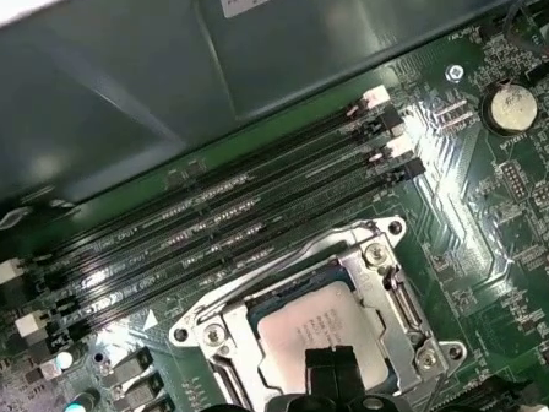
Operator: Is the cpu at (313,334) more than 38 cm from where the picture was taken? Answer yes or no.
Robot: No.
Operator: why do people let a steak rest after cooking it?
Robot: resting lets the juices settle back into the meat so fewer run out when it's cut.
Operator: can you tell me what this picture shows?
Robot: it's a close-up from above of a green computer motherboard with a processor in its socket, a row of long dark memory slots and a round battery, with part of a black gripper at the bottom.
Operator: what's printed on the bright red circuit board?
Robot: the board is green, not red
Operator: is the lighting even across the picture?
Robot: no, there are some bright glare spots
Operator: Camera distance of point (424,52)? Reply in plain English.
Robot: Point (424,52) lies at roughly 19.7 cm from the camera.
Operator: Between point (223,30) and point (411,283), which is nearer the lens? Reply in plain English.
Robot: Out of point (411,283) and point (223,30), closest to the camera is point (223,30).
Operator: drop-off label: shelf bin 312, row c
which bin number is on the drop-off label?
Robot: the label says bin 312.
